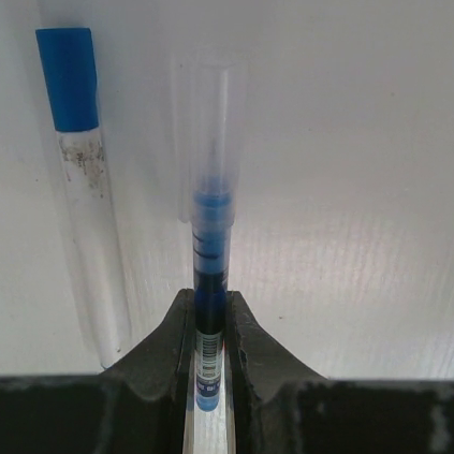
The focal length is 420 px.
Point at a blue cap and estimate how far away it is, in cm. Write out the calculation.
Location: (67, 54)
Edges: (46, 82), (96, 74)
Size in pixels = sqrt((96 - 46)^2 + (82 - 74)^2) = 51 px
True size: about 1.6 cm
Distance = focal length * true size / size in pixels = 420 * 1.6 / 51 = 13.2 cm
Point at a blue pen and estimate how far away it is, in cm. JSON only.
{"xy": [219, 77], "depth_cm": 14.2}
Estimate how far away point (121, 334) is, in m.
0.189
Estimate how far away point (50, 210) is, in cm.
16.7
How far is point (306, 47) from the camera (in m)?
0.139
